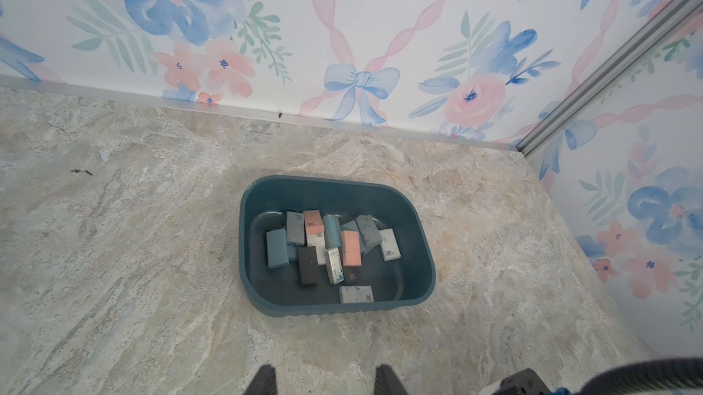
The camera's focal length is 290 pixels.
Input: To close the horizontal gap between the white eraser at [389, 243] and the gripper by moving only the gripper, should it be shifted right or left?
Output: Right
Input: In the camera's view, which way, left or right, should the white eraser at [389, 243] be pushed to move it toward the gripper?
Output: Left
